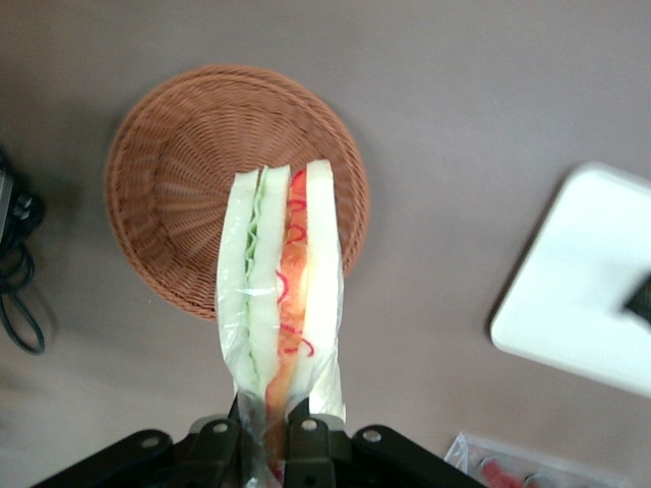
Let me know the depth of the spot at column 341, row 472.

4.0 inches

Given the tray at column 586, row 295 and the sandwich at column 280, row 295, return the one closer to the camera.

the sandwich

Range to the spot at column 191, row 368?

22.4 inches

Camera-to-spot at column 109, row 104 range?

17.9 inches

how far away is the spot at column 605, row 163 from the camera in this shot

19.1 inches

So how far away from us is the spot at column 487, row 412 in this picture?

23.6 inches

